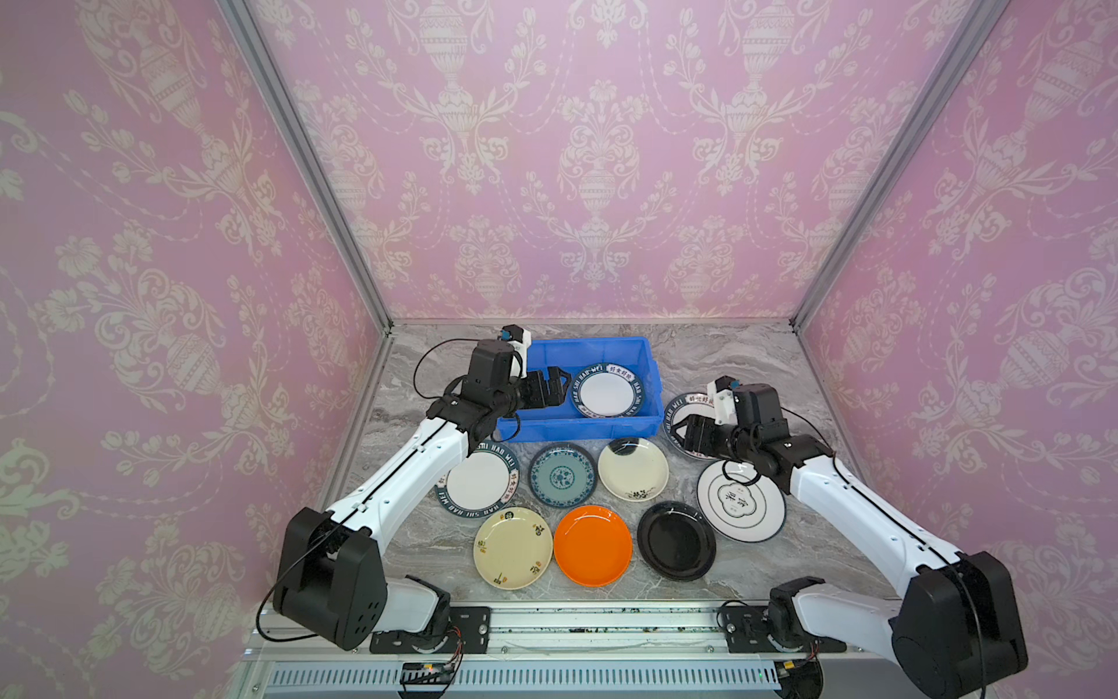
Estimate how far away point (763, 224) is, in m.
1.029
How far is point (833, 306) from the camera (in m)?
1.127
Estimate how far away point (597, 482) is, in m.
0.920
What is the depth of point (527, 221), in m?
1.024
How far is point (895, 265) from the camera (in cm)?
92.0
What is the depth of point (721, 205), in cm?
98.6
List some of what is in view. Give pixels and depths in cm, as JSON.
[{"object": "black plate", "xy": [677, 543], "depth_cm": 113.6}, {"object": "orange plate", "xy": [593, 545], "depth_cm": 83.0}, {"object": "cream floral plate", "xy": [512, 546], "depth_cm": 84.8}]
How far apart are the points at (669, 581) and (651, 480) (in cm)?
19.5
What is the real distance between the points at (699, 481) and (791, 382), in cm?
40.3
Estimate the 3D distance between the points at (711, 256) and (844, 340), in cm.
39.0
